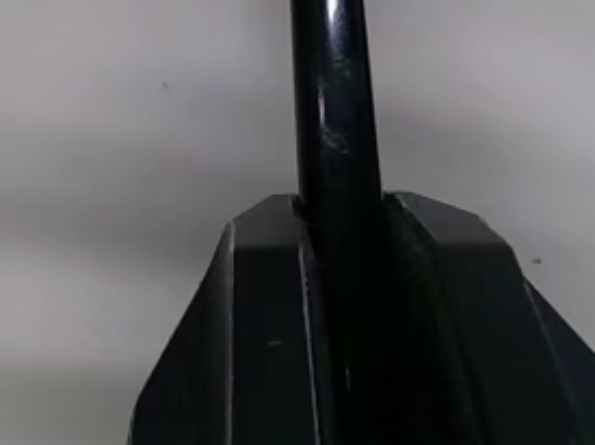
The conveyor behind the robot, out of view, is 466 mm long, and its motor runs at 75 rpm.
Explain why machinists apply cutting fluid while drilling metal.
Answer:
It cools and lubricates the drill bit, which helps it last longer and cut more cleanly.
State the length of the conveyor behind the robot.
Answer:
The conveyor is 466 mm long.
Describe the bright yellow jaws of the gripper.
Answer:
The jaws are black and angular, not yellow.
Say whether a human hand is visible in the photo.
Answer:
No, there isn't one.
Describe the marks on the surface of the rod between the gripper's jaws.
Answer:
Faint pale scuffs or smudges
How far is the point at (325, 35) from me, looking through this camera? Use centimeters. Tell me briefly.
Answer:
I'd say 10.0 centimeters.
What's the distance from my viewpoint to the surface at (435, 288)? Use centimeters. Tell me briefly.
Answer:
Its depth is about 7.3 centimeters.
